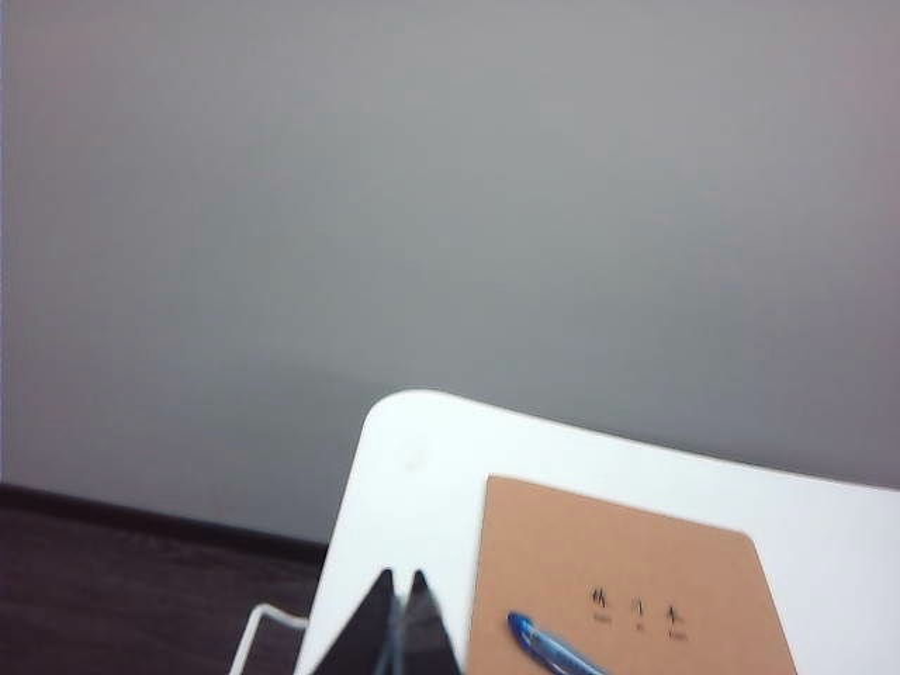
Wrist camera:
The axial distance from the jaws to the pen is 14 cm.
To face the pen head-on, the arm should shift in its camera frame down.
The along-axis distance from the fingertips to the notebook works out to 19 cm.
